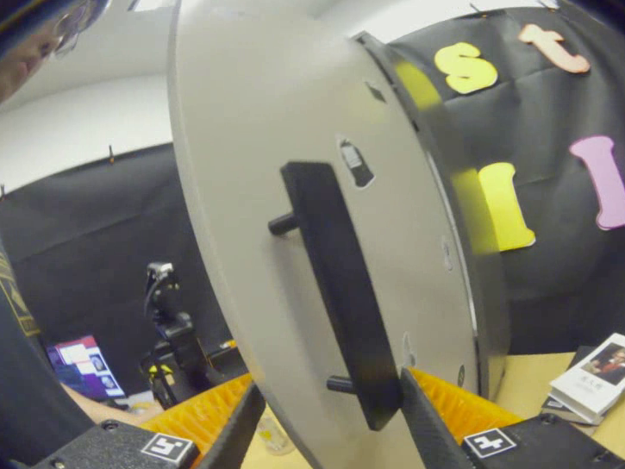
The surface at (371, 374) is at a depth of 0.108 m.
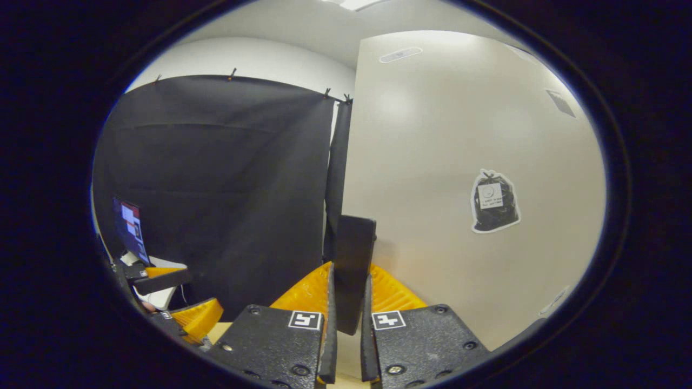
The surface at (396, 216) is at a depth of 0.157 m.
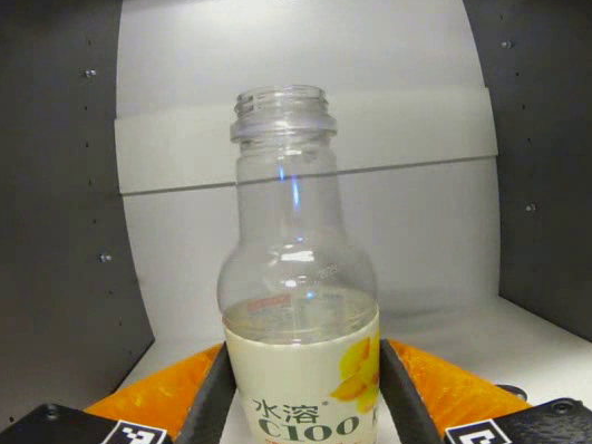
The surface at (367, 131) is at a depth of 0.274 m.
